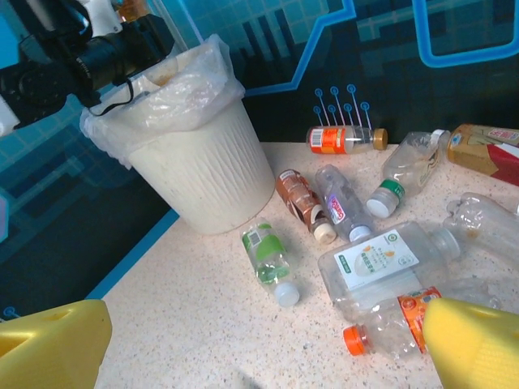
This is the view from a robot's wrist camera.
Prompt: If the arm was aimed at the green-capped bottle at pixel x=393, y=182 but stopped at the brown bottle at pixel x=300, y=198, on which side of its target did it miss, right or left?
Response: left

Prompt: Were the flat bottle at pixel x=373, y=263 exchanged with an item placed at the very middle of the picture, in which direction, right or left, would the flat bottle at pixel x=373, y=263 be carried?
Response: left

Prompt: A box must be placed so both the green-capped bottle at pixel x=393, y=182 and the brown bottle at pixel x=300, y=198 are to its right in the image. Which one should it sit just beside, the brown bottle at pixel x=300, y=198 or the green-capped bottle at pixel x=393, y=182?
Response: the brown bottle

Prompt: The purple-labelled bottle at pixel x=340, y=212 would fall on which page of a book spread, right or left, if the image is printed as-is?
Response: right

